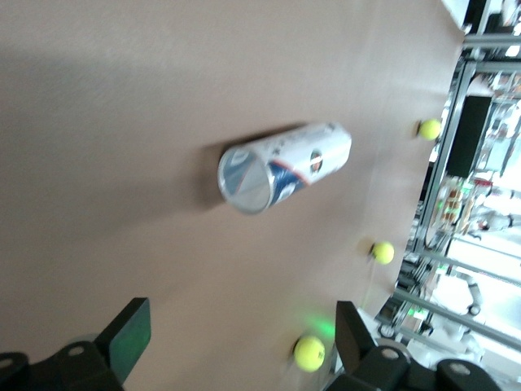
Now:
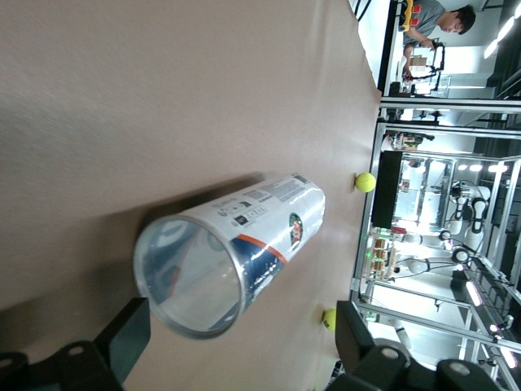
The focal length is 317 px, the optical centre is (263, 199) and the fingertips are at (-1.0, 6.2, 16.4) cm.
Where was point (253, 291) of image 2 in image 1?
[278, 194]
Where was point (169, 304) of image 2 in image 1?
[236, 195]
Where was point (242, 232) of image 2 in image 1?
[275, 159]
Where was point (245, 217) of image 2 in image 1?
[280, 150]
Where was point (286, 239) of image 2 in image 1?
[306, 168]
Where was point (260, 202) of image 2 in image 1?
[293, 141]
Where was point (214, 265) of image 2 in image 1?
[261, 178]
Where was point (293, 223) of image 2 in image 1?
[314, 158]
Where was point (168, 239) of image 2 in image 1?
[238, 160]
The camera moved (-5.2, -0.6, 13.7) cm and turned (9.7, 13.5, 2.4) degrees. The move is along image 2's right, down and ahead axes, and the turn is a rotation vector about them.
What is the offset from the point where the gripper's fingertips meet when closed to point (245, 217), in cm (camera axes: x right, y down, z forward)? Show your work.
In image 1: (280, 150)
Lens distortion: small
With the camera's turn undone = (280, 150) rotated by (-9.7, -13.5, -2.4) degrees = (204, 205)
Shift in x = 204 - 245 = -41 px
Pixels from centre = 204 - 263 = -59 px
Depth = (focal length × move right - pixels from centre × move ahead) / shift = (317 × (-5.2) - (-59) × 13.7) / (-41) = (-1648.4 - (-808.3)) / (-41) = -840.1 / (-41) = 20.5 cm
Right of the camera = (x - centre x) × depth / focal length = (245 - 263) × 20.5 / 317 = -1.2 cm
Down from the camera = (y - centre y) × depth / focal length = (217 - 199) × 20.5 / 317 = 1.2 cm
From the fingertips = (right, down, depth) - fingertips = (-1.2, 1.2, 20.5) - (-1.0, 6.2, 16.4) = (-0.2, -5.0, 4.1) cm
Is that point where the fingertips would close? no
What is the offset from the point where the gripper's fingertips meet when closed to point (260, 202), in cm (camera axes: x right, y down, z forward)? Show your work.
In image 1: (293, 141)
Lens distortion: small
With the camera's turn undone = (293, 141) rotated by (-9.7, -13.5, -2.4) degrees = (217, 196)
Shift in x = 217 - 260 = -43 px
Pixels from centre = 217 - 263 = -46 px
Depth = (focal length × move right - pixels from centre × move ahead) / shift = (317 × (-5.2) - (-46) × 13.7) / (-43) = (-1648.4 - (-630.2)) / (-43) = -1018.2 / (-43) = 23.7 cm
Right of the camera = (x - centre x) × depth / focal length = (260 - 263) × 23.7 / 317 = -0.2 cm
Down from the camera = (y - centre y) × depth / focal length = (202 - 199) × 23.7 / 317 = 0.2 cm
From the fingertips = (right, down, depth) - fingertips = (-0.2, 0.2, 23.7) - (-1.0, 6.2, 16.4) = (0.8, -6.0, 7.3) cm
Is that point where the fingertips would close? no
